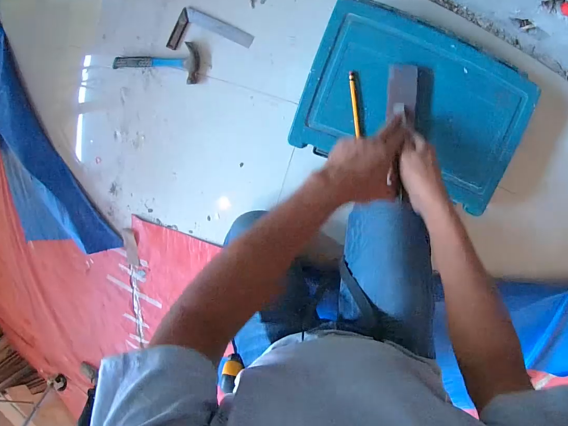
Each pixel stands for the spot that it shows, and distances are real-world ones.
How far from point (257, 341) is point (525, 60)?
0.761 metres

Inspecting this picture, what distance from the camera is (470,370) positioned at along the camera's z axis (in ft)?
1.078

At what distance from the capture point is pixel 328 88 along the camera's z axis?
52.9 cm

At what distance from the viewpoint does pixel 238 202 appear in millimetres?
775

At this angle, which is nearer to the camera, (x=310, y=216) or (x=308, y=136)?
(x=310, y=216)

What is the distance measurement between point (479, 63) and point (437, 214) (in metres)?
0.301

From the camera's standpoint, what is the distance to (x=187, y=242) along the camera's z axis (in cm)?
86.9

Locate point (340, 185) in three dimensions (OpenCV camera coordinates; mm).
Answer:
(75, -36, 420)

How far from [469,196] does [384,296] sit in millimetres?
255

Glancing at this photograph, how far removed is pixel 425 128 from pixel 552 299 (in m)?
0.637

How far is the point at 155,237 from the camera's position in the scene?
2.928ft

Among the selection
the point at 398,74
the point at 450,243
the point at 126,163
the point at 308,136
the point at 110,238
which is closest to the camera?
the point at 450,243

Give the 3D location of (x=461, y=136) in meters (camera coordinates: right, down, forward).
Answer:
(0.308, -0.138, 0.493)

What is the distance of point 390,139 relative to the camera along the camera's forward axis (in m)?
0.444

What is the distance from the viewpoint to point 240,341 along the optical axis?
0.557m

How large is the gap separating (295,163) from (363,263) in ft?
0.905

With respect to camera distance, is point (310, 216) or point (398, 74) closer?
point (310, 216)

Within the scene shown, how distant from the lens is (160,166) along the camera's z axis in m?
0.800

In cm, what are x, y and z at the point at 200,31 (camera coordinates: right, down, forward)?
(-21.0, -40.3, 63.0)

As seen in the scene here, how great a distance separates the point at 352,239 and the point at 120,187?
26.90 inches

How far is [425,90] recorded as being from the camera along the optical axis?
47.8 centimetres

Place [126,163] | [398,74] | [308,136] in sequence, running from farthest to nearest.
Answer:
[126,163] → [308,136] → [398,74]

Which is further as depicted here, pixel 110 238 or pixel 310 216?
pixel 110 238
